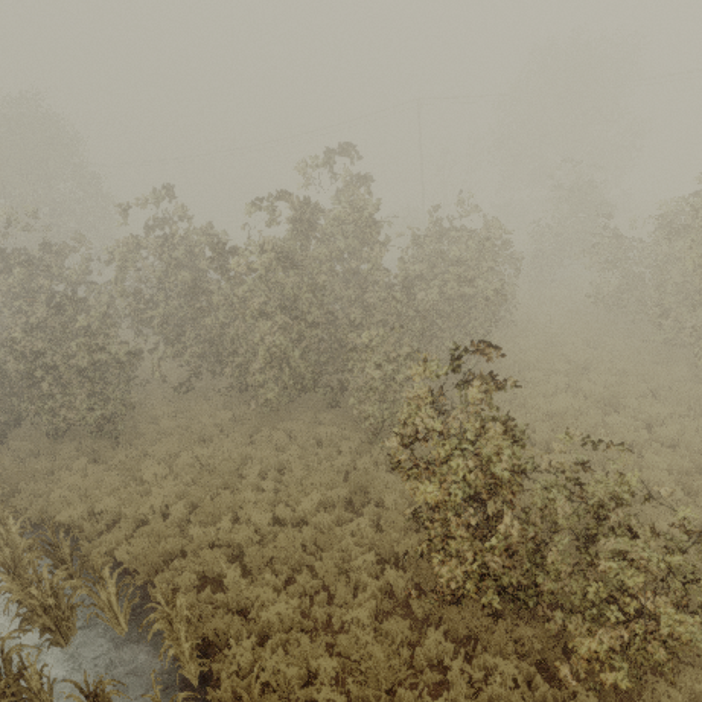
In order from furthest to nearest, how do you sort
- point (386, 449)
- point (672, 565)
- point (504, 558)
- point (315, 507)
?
point (386, 449)
point (315, 507)
point (504, 558)
point (672, 565)

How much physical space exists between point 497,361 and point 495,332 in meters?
3.11

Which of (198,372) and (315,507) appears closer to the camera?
(315,507)

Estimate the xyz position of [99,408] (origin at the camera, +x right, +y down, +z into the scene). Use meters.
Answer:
(-7.49, 1.72, 14.05)

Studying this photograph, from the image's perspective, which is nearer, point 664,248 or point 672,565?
point 672,565

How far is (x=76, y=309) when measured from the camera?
14335 mm

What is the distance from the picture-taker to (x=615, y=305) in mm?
19543

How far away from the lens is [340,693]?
7.12 meters

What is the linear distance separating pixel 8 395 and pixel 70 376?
260 cm

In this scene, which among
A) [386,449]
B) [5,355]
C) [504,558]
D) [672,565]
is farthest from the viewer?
[5,355]

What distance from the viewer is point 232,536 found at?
32.8ft

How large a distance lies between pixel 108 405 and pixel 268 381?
4.77 meters

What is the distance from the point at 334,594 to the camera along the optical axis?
874cm

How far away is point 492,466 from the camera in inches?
240

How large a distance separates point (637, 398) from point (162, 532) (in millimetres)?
13160

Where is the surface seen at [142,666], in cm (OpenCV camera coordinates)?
(-346, 519, 785)

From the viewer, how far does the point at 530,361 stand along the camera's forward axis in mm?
16590

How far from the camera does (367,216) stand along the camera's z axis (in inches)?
532

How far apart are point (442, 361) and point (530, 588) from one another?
9272 mm

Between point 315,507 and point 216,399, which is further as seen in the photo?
point 216,399
